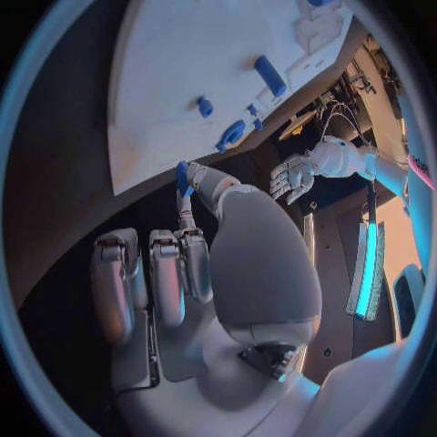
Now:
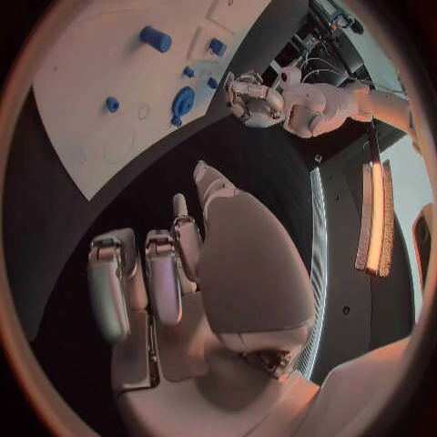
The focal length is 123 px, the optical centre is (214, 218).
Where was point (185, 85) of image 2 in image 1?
[242, 118]
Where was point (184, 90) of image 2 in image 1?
[239, 122]
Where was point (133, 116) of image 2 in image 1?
[198, 127]
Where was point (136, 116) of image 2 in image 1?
[199, 128]
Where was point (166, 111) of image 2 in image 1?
[218, 134]
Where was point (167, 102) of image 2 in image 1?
[224, 127]
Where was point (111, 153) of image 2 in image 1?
[162, 154]
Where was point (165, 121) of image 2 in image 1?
[212, 143]
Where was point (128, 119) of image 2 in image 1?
[193, 128]
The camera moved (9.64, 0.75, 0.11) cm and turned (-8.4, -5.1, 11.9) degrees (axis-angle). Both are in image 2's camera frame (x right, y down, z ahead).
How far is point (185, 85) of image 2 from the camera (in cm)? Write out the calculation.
In image 1: (242, 118)
Lens distortion: too large to triangulate
Depth: about 18.7 cm
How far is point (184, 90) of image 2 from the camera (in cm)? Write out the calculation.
In image 1: (239, 122)
Lens distortion: too large to triangulate
Depth: about 19.3 cm
